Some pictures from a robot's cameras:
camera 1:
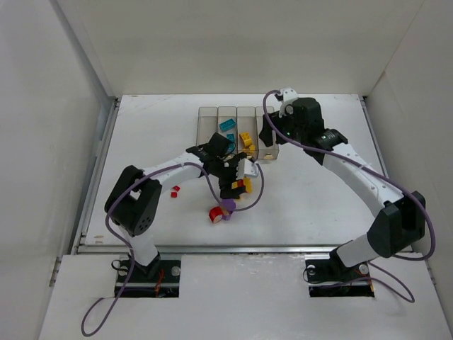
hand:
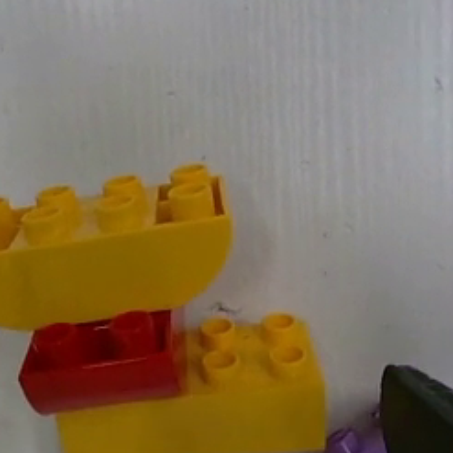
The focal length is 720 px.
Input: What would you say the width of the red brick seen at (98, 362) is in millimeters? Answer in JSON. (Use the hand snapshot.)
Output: {"result_mm": 17}
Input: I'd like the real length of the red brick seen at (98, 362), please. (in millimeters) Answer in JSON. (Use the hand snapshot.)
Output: {"result_mm": 33}
